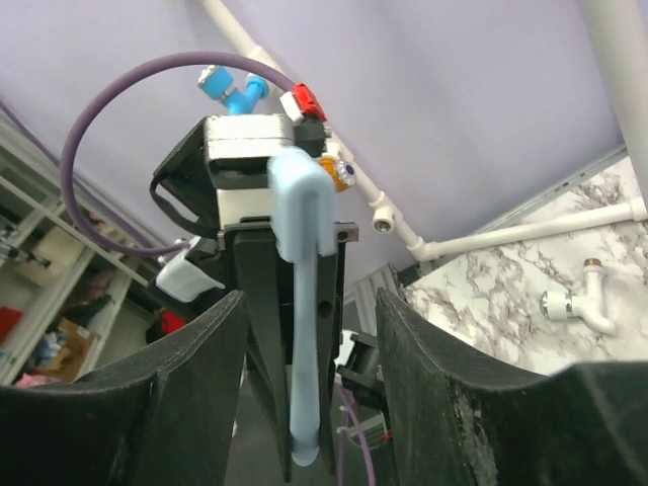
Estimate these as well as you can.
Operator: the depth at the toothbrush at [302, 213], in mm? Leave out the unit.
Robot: 106
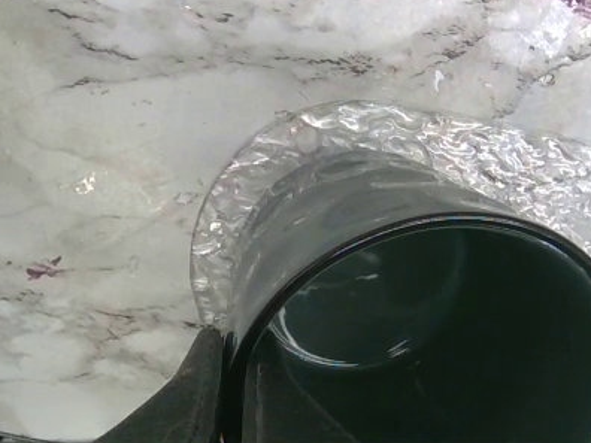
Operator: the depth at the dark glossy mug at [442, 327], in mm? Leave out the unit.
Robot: 195
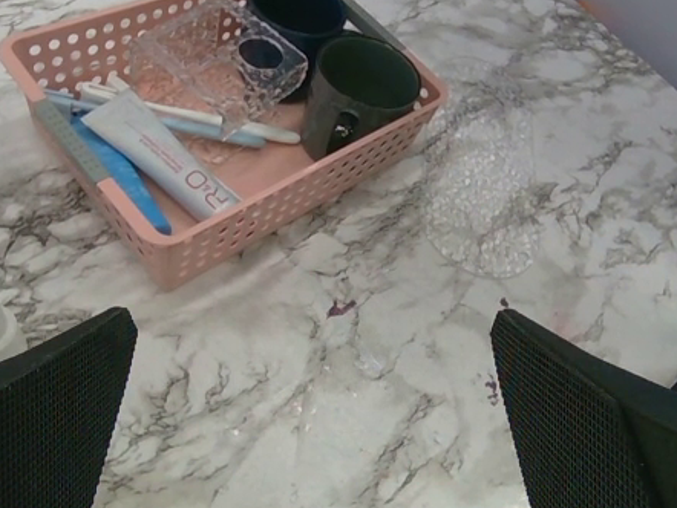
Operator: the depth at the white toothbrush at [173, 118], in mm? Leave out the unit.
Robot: 499
